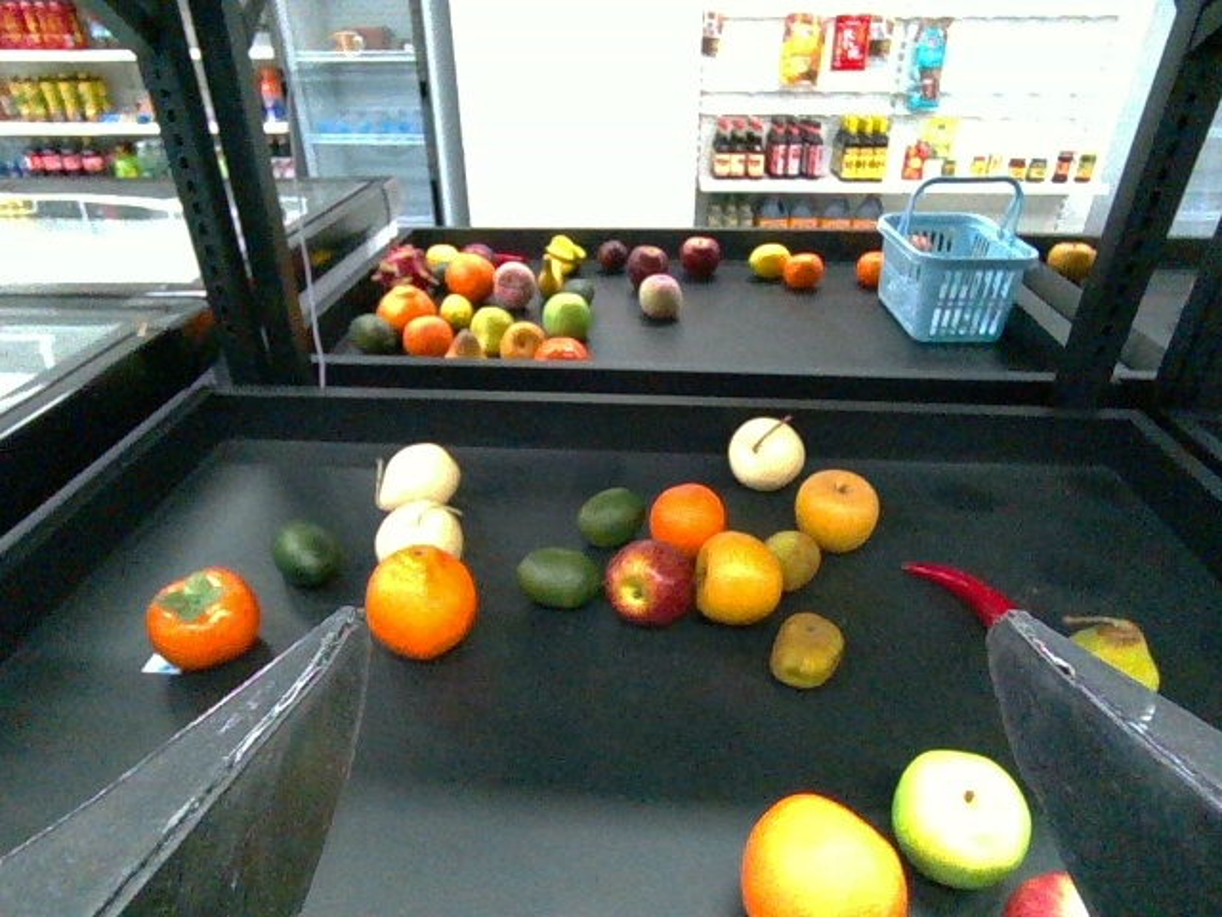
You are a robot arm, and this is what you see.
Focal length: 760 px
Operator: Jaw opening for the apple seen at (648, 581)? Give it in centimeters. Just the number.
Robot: 8.1
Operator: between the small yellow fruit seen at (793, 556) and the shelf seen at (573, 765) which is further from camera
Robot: small yellow fruit
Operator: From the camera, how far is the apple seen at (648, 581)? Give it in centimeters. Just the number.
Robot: 68.6
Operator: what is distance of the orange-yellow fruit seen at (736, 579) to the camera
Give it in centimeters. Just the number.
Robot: 68.4
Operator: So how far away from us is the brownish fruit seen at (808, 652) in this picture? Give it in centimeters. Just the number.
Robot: 63.3
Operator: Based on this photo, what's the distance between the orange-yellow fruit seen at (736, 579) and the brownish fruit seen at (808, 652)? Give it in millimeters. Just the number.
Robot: 90
